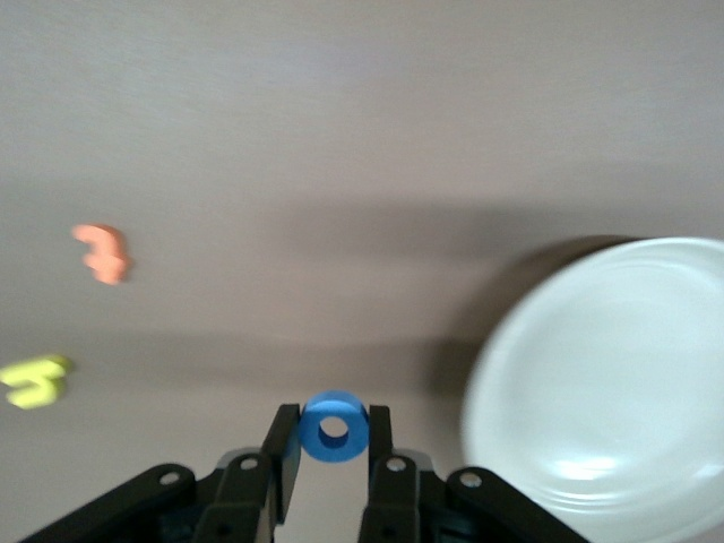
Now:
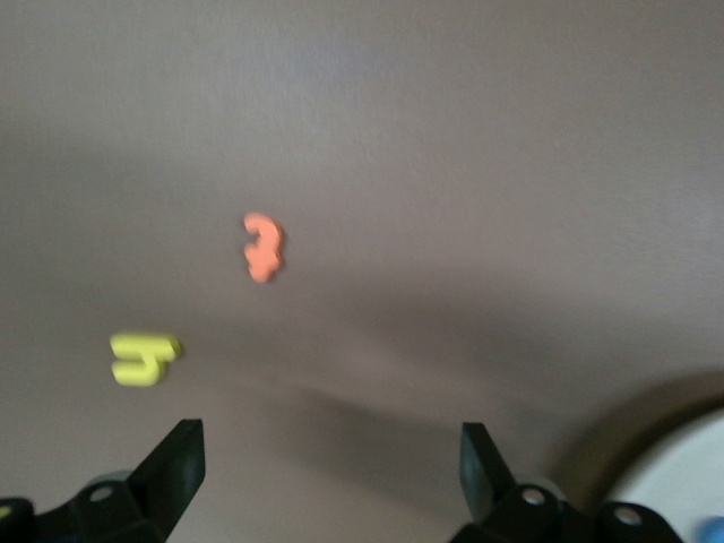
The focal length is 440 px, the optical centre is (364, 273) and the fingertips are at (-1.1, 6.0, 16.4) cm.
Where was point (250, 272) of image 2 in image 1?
[99, 277]
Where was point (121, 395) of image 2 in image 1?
[33, 418]
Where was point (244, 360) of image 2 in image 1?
[130, 355]
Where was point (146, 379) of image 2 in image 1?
[47, 398]
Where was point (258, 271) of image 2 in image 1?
[107, 275]
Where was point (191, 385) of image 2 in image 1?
[94, 390]
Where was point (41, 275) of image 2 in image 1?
out of view
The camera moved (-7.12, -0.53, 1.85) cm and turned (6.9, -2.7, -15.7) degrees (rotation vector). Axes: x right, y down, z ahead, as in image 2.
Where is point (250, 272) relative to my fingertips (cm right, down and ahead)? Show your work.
Same point in image 1: (99, 277)
Lens distortion: small
Without the rotation = (99, 277) rotated by (-6.9, 2.7, 15.7) degrees = (128, 261)
Shift in x = 128 - 250 = -122 px
Pixels from centre = 128 - 364 = -236 px
Depth = (focal length × move right - pixels from centre × move ahead) / shift = (440 × (-7.12) - (-236) × 1.85) / (-122) = (-3132.8 - (-436.6)) / (-122) = -2696.2 / (-122) = 22.1 cm
Right of the camera = (x - centre x) × depth / focal length = (250 - 364) × 22.1 / 440 = -5.7 cm
Down from the camera = (y - centre y) × depth / focal length = (272 - 273) × 22.1 / 440 = -0.1 cm
Offset = (right, down, depth) - fingertips = (-5.7, -0.1, 22.1) - (-1.1, 6.0, 16.4) = (-4.6, -6.1, 5.7) cm
Between the fingers? no
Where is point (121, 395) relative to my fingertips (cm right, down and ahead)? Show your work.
Same point in image 1: (33, 418)
Lens distortion: small
Without the rotation = (33, 418) rotated by (-6.9, 2.7, 15.7) degrees = (20, 378)
Shift in x = 20 - 121 = -101 px
Pixels from centre = 20 - 364 = -344 px
Depth = (focal length × move right - pixels from centre × move ahead) / shift = (440 × (-7.12) - (-344) × 1.85) / (-101) = (-3132.8 - (-636.4)) / (-101) = -2496.4 / (-101) = 24.7 cm
Right of the camera ≈ -13.8 cm
Down from the camera ≈ 6.9 cm
Offset = (right, down, depth) - fingertips = (-13.8, 6.9, 24.7) - (-1.1, 6.0, 16.4) = (-12.7, 0.9, 8.3) cm
Between the fingers? no
